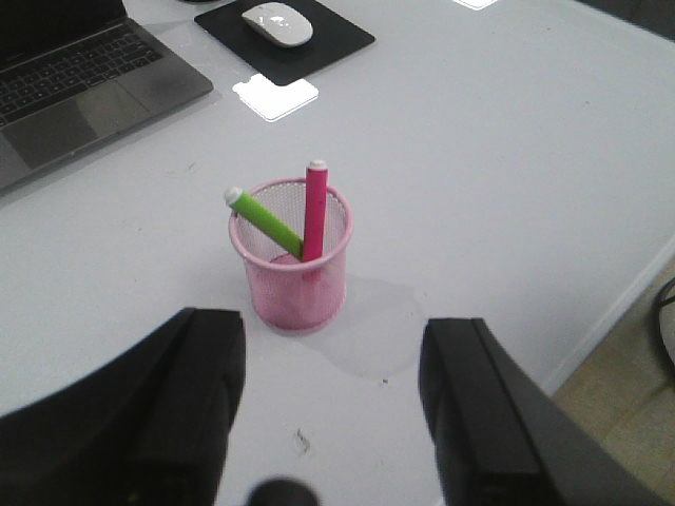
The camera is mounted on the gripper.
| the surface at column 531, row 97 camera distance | 617 mm |
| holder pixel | column 294, row 253 |
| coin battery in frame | false |
